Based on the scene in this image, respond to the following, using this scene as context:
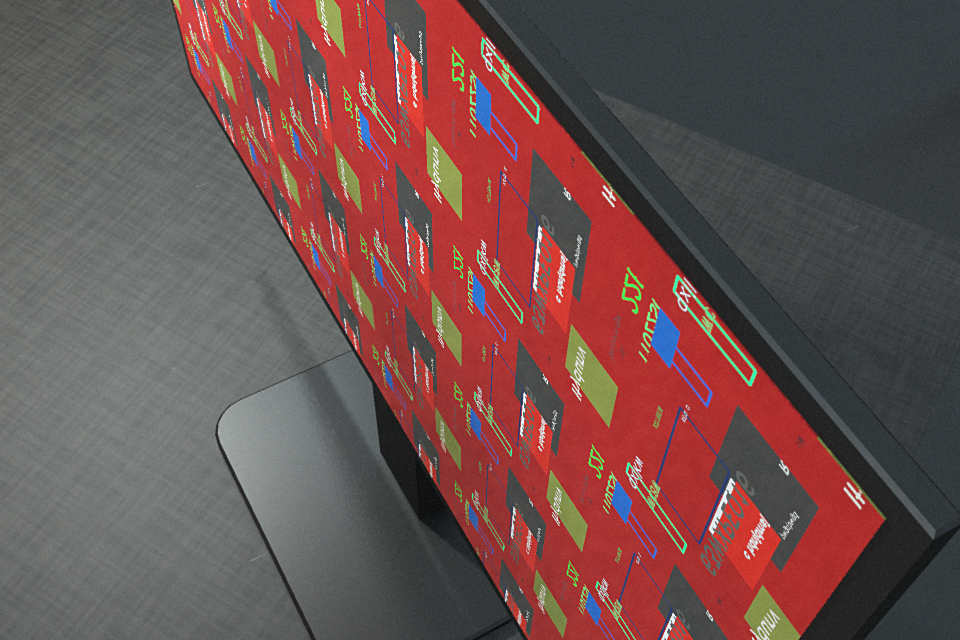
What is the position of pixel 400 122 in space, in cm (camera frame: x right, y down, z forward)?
(-2.7, -6.7, 38.3)

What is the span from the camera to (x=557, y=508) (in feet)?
1.31

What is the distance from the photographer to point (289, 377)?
2.534 feet

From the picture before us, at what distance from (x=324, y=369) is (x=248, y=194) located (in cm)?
18.2

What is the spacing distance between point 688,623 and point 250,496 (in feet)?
1.45

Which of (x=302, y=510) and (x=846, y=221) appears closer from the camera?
(x=302, y=510)

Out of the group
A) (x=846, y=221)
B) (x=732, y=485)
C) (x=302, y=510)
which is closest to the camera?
(x=732, y=485)

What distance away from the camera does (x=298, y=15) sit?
1.459ft

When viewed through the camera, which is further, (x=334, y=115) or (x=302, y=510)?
(x=302, y=510)

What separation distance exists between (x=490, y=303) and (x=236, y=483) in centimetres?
40.2

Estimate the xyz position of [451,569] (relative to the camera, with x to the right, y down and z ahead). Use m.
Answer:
(-0.017, 0.153, 0.693)

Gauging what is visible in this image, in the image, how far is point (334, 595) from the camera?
68.2 cm

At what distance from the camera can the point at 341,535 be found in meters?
0.70

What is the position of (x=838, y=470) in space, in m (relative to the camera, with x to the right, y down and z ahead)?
(0.070, 0.029, 0.222)

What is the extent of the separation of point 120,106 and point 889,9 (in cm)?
160.4

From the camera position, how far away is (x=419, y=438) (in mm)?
562

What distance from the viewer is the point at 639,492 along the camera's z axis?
0.32 meters

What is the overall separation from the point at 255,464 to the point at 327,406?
0.202 ft

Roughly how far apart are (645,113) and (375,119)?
22.17 inches

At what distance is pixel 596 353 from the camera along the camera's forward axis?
0.31 meters

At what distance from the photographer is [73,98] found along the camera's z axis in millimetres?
934

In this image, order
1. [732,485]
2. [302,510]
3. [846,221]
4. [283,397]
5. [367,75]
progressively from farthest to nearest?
[846,221], [283,397], [302,510], [367,75], [732,485]
